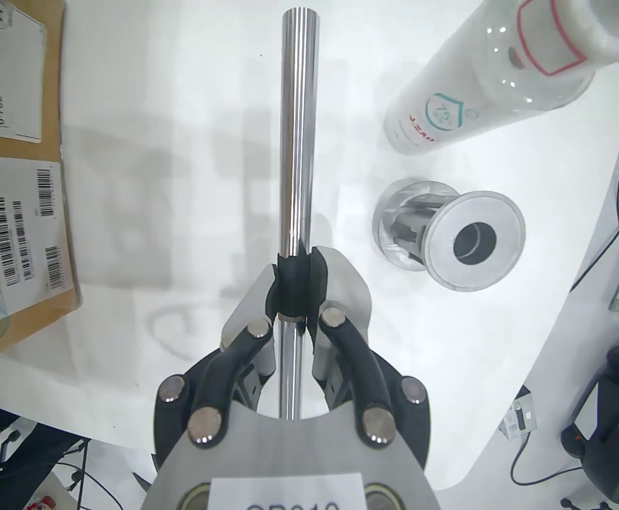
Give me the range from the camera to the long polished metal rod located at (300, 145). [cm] 9.9 centimetres
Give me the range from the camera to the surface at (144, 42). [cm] 14.1 centimetres
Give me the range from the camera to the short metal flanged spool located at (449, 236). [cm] 10.4 centimetres
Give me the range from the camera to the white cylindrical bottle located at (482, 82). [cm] 6.6 centimetres
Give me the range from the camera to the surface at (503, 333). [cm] 18.3 centimetres
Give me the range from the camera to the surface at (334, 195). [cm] 16.3 centimetres
